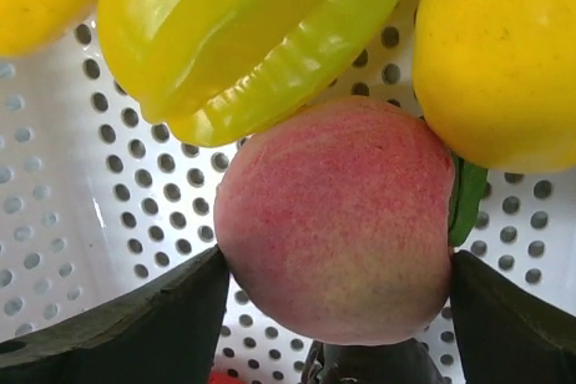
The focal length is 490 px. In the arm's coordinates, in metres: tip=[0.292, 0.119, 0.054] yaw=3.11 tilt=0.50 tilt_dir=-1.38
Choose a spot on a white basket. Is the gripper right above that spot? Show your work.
White basket: at (76, 200)
Where the gripper would land: (336, 261)
Error right in the image ≈ -0.108 m
Error up in the image ≈ 0.003 m
Image right, in the arm's axes = (cos(yaw), sin(yaw)) = (cos(3.11), sin(3.11)) = (-1.000, 0.032)
Image up, in the arm's axes = (-sin(yaw), cos(yaw)) = (-0.032, -1.000)
Move = error right × image right + error up × image up = -0.108 × (-1.000, 0.032) + 0.003 × (-0.032, -1.000) = (0.108, -0.006) m
Goal = tip + move = (0.292, 0.119) + (0.108, -0.006) = (0.400, 0.113) m
Length of the move = √(0.108² + (-0.006)²) = 0.108 m
Lined up (within 0.02 m)? 0.108 ≥ 0.02, so no
